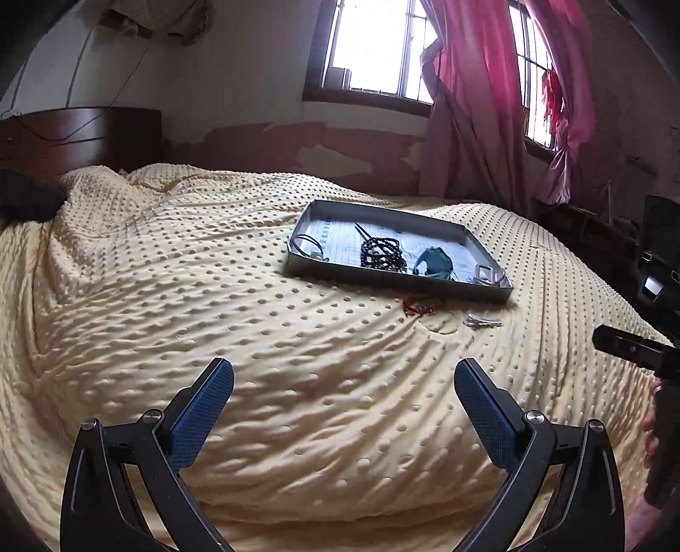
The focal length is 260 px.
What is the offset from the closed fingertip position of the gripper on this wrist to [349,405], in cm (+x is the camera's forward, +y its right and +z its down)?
(5.7, 0.7, 5.8)

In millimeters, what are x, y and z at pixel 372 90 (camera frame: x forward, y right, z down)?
(1084, 165, -1032)

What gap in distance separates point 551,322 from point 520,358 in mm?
138

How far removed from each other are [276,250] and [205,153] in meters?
1.22

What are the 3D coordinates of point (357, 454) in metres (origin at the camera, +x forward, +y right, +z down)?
(0.153, 0.011, 0.116)

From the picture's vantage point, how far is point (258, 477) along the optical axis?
13.3 cm

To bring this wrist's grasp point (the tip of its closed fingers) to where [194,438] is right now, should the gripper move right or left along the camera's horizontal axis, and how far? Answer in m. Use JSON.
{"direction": "left", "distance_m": 0.050}

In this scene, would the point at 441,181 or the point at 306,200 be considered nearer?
the point at 306,200

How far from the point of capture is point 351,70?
1.04 meters

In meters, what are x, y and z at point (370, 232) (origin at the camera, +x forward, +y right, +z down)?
(0.483, 0.054, -0.100)

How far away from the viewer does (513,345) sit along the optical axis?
250 mm

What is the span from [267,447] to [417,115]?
138.1 centimetres

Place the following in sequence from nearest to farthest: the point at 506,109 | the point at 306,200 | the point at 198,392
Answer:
the point at 198,392
the point at 306,200
the point at 506,109

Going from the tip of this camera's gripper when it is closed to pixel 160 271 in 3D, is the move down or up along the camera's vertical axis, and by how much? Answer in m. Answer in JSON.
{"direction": "up", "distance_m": 0.052}

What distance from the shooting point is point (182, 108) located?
102.0cm

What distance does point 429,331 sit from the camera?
278 millimetres

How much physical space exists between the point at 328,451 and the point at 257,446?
49 millimetres

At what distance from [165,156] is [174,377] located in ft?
5.21

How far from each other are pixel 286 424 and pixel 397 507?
104mm

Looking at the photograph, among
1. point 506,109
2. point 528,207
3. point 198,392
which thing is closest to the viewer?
point 198,392

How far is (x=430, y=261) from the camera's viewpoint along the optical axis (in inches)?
15.03

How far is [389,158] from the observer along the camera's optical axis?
116.0 cm

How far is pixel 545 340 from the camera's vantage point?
26.1 cm

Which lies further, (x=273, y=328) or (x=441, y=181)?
(x=441, y=181)

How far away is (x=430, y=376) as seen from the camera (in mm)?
221

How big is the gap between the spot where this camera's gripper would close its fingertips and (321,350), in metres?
0.09

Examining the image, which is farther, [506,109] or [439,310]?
[506,109]
